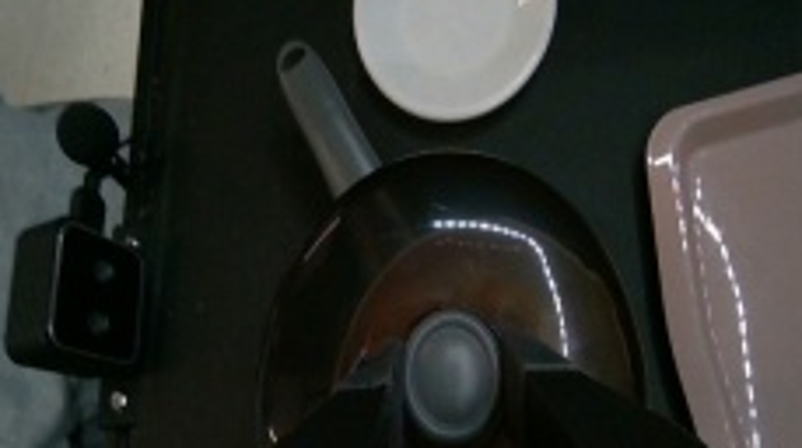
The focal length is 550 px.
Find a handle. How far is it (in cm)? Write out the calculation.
Location: (323, 117)
Endpoints: (302, 125), (346, 103)
Apparent size = √((346 - 302)² + (125 - 103)²) = 49 px
True size ≈ 2.1 cm
Distance from the camera = focal length × true size / apparent size = 550 × 2.1 / 49 = 23.6 cm
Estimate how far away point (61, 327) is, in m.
0.234
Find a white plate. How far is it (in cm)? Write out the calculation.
Location: (460, 1)
Endpoints: (355, 5), (555, 5)
Apparent size = 555 - 355 = 200 px
True size ≈ 10.5 cm
Distance from the camera = focal length × true size / apparent size = 550 × 10.5 / 200 = 28.9 cm
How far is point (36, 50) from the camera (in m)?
1.218
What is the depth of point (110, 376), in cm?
26.4
